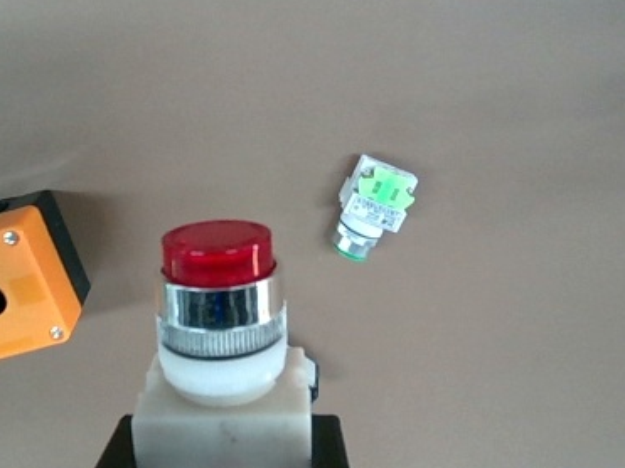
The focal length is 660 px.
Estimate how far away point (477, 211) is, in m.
0.43
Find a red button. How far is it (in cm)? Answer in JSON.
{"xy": [219, 251], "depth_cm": 12.7}
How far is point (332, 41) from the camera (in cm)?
39.0
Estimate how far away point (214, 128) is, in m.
0.41
